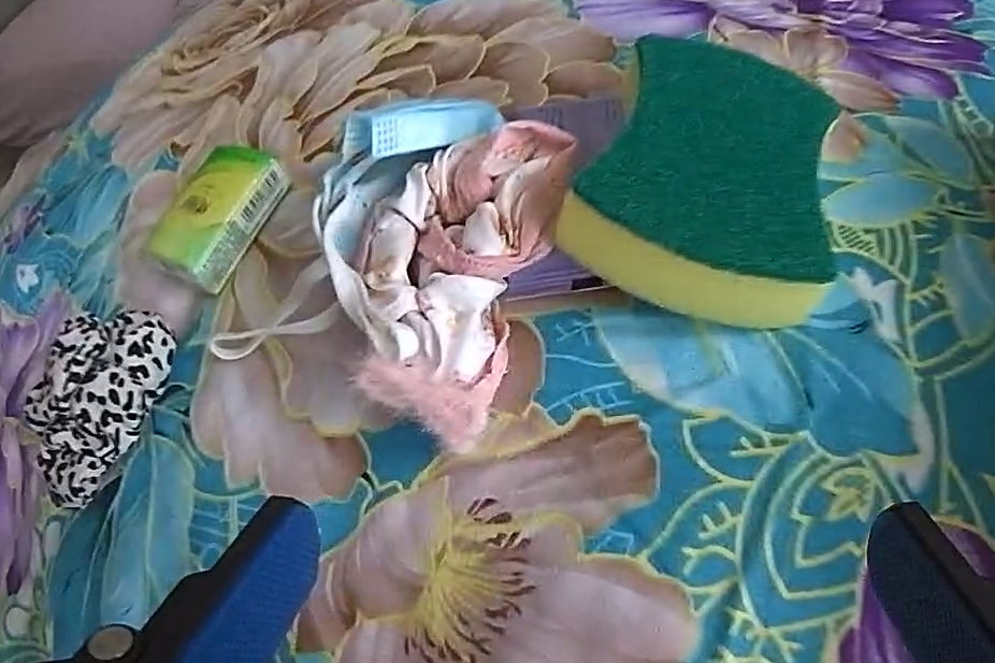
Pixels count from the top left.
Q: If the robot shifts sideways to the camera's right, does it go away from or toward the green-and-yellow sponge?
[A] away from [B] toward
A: B
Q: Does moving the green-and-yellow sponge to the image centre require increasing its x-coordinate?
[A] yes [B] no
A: B
